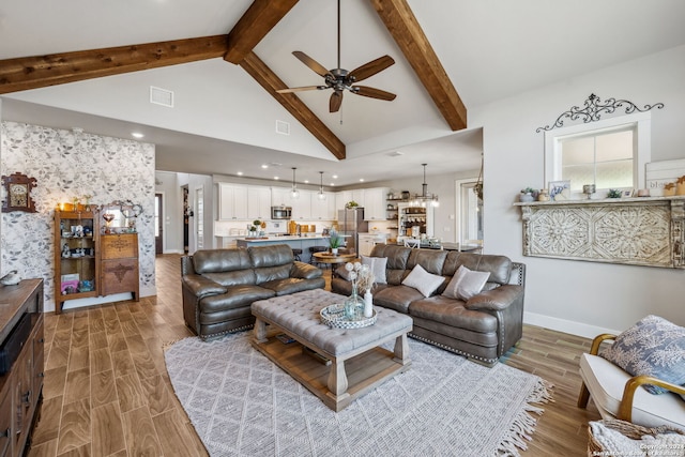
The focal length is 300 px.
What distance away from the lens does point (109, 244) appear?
185 inches

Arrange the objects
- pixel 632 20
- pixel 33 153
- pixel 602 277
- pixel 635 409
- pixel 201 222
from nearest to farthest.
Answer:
pixel 635 409 < pixel 632 20 < pixel 602 277 < pixel 33 153 < pixel 201 222

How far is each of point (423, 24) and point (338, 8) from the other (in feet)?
3.25

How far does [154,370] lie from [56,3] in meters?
3.34

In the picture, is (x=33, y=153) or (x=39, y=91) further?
(x=33, y=153)

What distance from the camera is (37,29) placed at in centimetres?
272

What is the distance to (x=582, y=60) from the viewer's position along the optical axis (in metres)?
3.29

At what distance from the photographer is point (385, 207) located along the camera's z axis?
9.53 metres

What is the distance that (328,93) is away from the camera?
4945mm

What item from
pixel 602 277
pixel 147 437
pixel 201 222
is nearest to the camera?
pixel 147 437

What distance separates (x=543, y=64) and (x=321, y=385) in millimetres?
4170

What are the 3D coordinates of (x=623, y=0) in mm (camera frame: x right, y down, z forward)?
(2541, -2062, 2693)

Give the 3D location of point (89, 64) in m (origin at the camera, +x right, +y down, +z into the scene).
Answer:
(-2.77, -1.79, 3.26)

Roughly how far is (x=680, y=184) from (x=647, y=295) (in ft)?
3.84

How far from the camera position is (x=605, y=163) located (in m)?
3.51

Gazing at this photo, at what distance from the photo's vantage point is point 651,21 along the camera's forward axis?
2.79 m

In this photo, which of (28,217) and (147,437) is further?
(28,217)

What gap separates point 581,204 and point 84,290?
6.94 meters

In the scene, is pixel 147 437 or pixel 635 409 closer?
pixel 635 409

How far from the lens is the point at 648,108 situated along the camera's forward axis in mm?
3086

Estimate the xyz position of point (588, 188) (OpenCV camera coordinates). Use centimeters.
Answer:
(279, -45, 339)

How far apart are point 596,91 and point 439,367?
11.6 feet

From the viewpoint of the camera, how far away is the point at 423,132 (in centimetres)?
494
